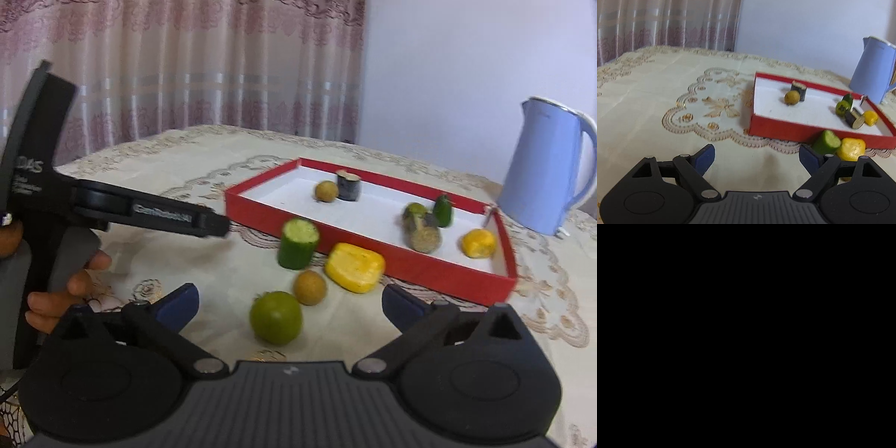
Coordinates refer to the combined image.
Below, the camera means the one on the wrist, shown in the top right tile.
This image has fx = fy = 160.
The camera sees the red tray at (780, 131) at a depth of 21 centimetres.
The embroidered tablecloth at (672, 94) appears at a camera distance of 28 centimetres.
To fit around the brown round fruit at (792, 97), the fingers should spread 3 centimetres.
